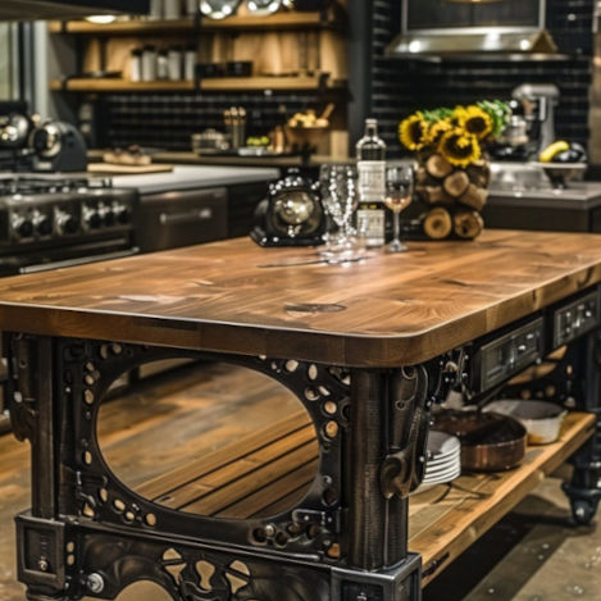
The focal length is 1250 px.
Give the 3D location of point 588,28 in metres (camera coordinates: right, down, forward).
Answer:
(1.86, -1.75, 8.10)

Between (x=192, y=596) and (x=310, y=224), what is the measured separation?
138 centimetres

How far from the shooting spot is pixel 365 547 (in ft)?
7.61

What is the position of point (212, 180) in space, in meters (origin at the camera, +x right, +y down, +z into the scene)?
(-0.44, -0.60, 6.29)

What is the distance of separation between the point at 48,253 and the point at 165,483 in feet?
7.46

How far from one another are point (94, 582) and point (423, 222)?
172cm

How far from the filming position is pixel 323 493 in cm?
237

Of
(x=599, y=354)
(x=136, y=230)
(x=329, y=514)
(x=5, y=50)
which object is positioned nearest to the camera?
(x=329, y=514)

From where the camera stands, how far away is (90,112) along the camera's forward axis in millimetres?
8832

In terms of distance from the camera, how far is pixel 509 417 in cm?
360

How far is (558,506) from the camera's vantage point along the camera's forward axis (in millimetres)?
4050

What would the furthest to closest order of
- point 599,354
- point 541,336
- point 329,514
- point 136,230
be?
point 136,230 > point 599,354 > point 541,336 > point 329,514

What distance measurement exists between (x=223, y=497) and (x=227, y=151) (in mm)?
5418

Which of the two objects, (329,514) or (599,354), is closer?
(329,514)

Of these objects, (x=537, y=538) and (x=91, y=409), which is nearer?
(x=91, y=409)

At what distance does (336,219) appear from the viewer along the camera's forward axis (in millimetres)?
3571

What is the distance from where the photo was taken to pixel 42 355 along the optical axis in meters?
2.60

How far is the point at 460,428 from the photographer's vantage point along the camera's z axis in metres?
3.45

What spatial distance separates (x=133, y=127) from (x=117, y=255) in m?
3.72

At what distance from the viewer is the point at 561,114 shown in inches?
324

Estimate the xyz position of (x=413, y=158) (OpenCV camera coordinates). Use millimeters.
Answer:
(750, -946, 8353)

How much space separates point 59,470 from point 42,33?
20.7ft

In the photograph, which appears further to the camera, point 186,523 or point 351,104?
point 351,104
